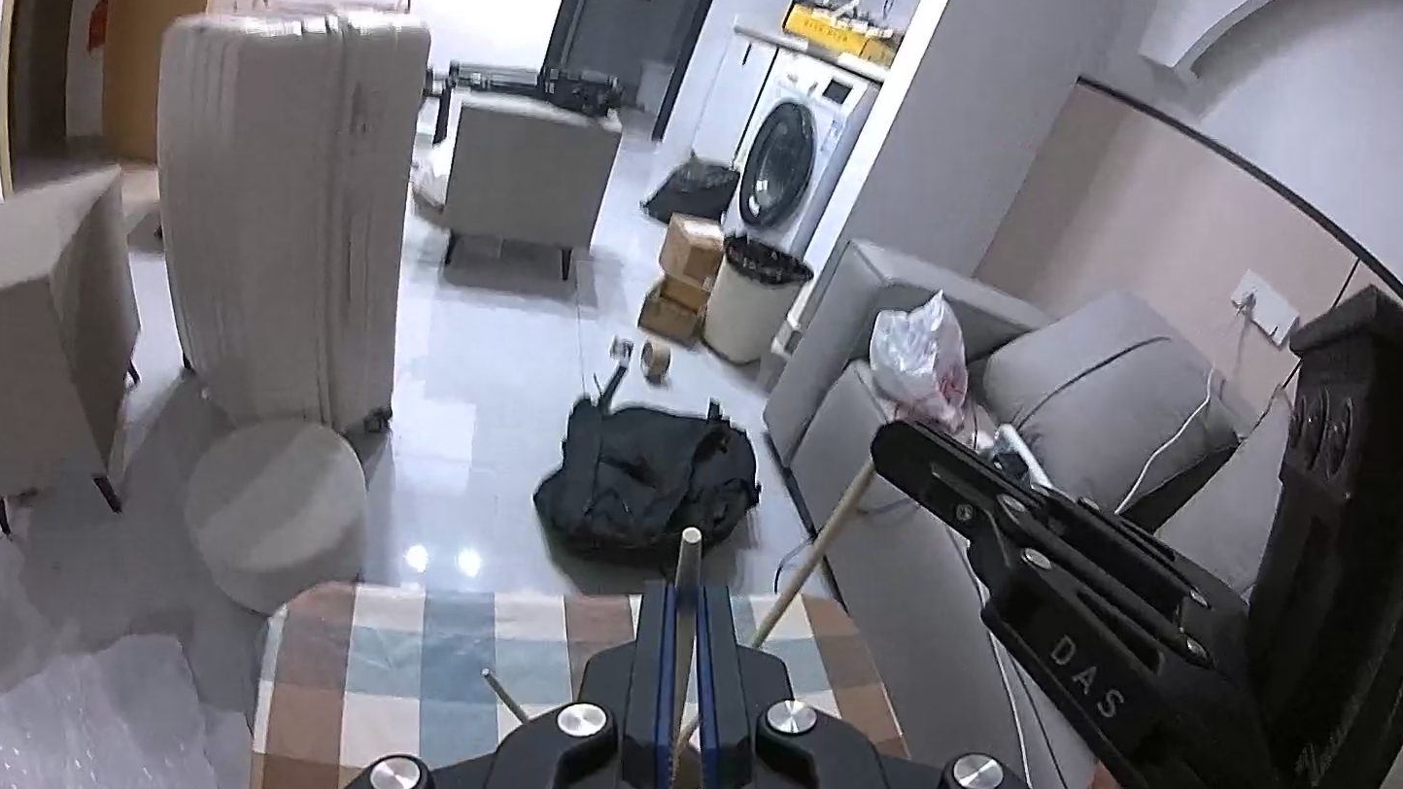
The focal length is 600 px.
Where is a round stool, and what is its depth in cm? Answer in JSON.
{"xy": [280, 513], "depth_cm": 65.0}
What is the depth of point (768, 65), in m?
2.234
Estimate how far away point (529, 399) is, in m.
1.251
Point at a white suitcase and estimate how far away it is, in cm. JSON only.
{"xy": [290, 222], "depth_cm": 60.7}
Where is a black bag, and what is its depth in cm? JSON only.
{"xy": [644, 474], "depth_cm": 107.9}
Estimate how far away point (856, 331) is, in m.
1.073
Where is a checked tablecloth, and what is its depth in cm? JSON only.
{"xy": [372, 668], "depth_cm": 41.6}
